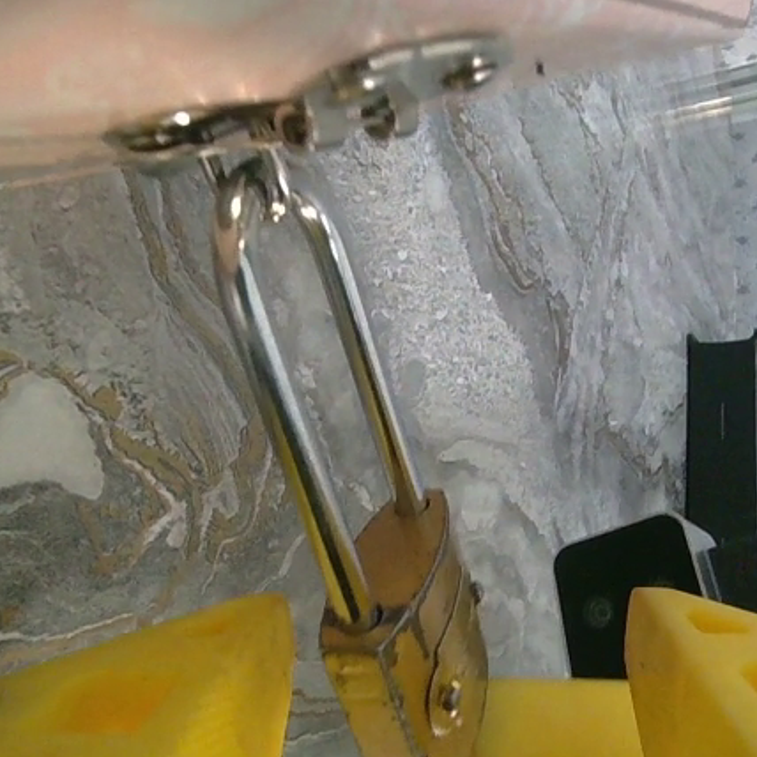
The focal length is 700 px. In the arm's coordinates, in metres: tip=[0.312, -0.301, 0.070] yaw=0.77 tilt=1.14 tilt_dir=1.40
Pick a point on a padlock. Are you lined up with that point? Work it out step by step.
Padlock: pixel (405, 619)
Going straight down, the gripper lands at: (184, 586)
Offset right in the image: about -0.017 m, after correcting for the viewing angle (in raw pixels, the point is right of the landing spot)
Offset up in the image: about 0.005 m, after correcting for the viewing angle (in raw pixels, the point is below the landing spot)
Image right, in the arm's axes = (cos(yaw), sin(yaw)) = (cos(0.77), sin(0.77)) = (0.718, 0.696)
Image up, in the arm's axes = (-sin(yaw), cos(yaw)) = (-0.696, 0.718)
Move = offset right * image right + offset up * image up = -0.017 * (0.718, 0.696) + 0.005 * (-0.696, 0.718) = (-0.016, -0.008) m
Target = tip + move = (0.312, -0.301) + (-0.016, -0.008) = (0.296, -0.309) m
Length of the move = sqrt((-0.016)^2 + (-0.008)^2) = 0.018 m
Lined up (within 0.02 m)? 0.018 < 0.02, so yes
